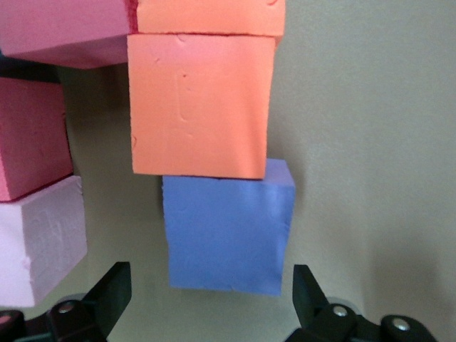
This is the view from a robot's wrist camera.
- Please report the distance between the lens and the pink block at x=43, y=242. Tell me briefly.
- 0.159 meters from the camera.
- Between the pink block at x=43, y=242 and the light blue block at x=229, y=224, how far is it? Tell me briefly.
- approx 0.113 meters
- Set the gripper width for the orange cube at x=200, y=87: how wide is it? Tell me briefly.
- Around 0.057 meters, I'd say.
- In this image, is the light blue block at x=229, y=224 narrower than 0.027 meters?
- No.
